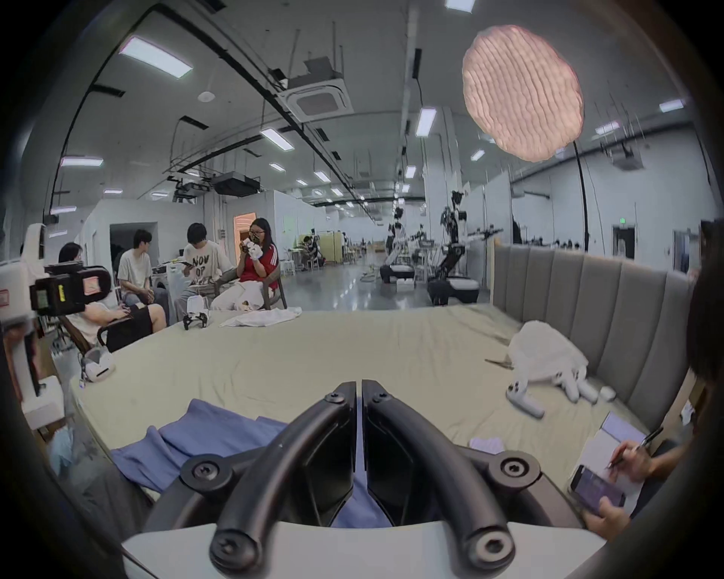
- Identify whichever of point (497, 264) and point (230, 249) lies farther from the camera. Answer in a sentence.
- Ranking point (497, 264) and point (230, 249) by depth, the farther comes out as point (230, 249).
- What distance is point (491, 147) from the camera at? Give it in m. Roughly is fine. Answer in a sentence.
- From the viewpoint of this photo, point (491, 147) is 5.6 m away.
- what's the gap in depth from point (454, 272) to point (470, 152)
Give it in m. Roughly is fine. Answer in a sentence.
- Point (470, 152) is more remote from the camera than point (454, 272) by 2.7 m.
